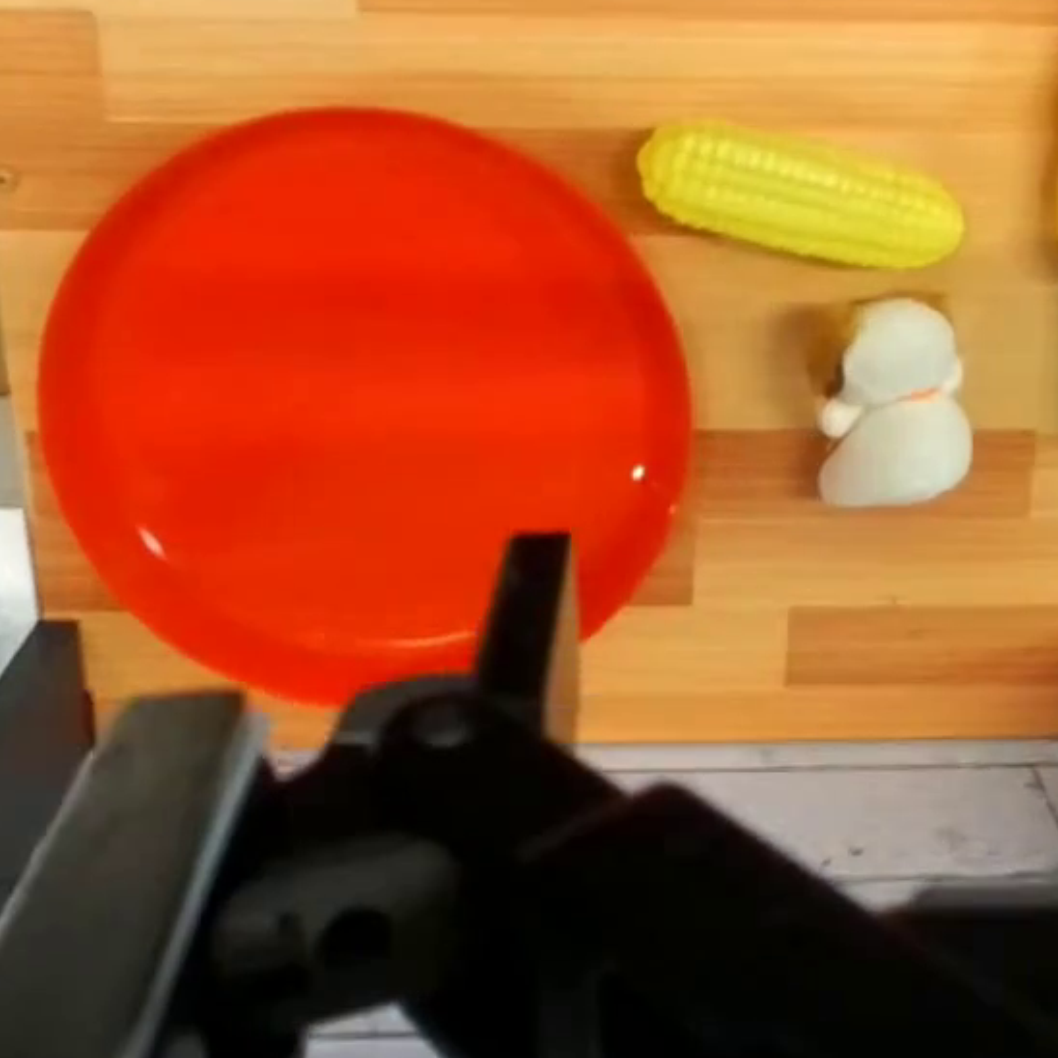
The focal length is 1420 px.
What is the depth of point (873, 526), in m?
0.44
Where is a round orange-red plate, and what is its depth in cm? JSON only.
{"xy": [363, 398], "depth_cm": 42.0}
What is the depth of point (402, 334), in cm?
41.4
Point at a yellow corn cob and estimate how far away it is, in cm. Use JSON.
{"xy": [798, 194], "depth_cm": 37.8}
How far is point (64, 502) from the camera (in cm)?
39.8
